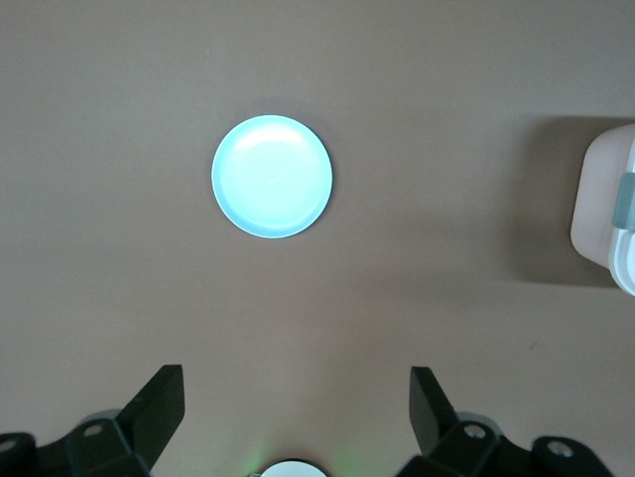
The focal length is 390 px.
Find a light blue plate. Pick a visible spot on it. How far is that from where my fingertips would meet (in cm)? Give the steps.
Where the fingertips would meet: pixel (296, 388), depth ≈ 16.4 cm
Light blue plate: pixel (272, 174), depth ≈ 59.8 cm
Forward = object depth - fingertip depth = 59.8 - 16.4 = 43.4 cm
Right of the fingertips ≈ -6.5 cm
Down from the fingertips ≈ -16.8 cm
Distance = sqrt(forward^2 + right^2 + down^2) = sqrt(43.4^2 + (-6.5)^2 + (-16.8)^2) = 47.0 cm
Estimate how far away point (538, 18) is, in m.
0.539
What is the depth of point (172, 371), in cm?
14.4
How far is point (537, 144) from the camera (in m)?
0.574
